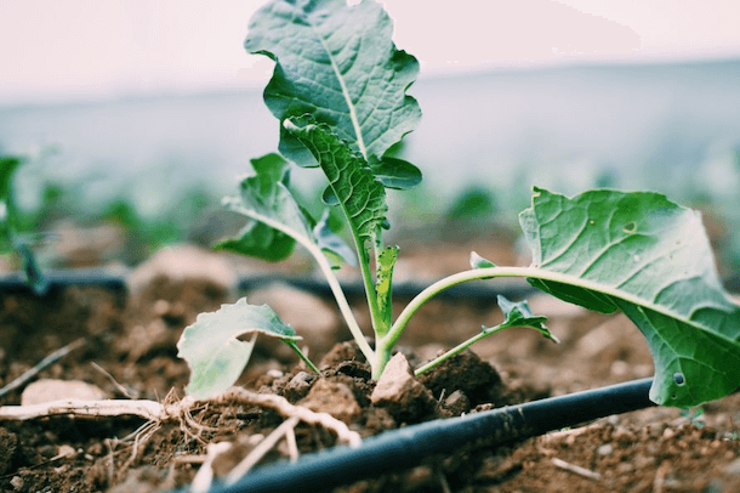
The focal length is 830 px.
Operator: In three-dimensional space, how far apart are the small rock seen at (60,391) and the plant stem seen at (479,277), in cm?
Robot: 20.0 centimetres
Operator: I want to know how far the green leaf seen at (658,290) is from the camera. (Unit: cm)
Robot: 28.1 centimetres
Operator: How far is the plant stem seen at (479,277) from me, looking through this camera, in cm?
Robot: 29.7 centimetres
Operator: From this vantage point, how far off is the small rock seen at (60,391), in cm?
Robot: 36.4 centimetres
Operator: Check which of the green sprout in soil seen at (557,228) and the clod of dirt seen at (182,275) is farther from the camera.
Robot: The clod of dirt
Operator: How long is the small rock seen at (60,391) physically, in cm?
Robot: 3.7 centimetres
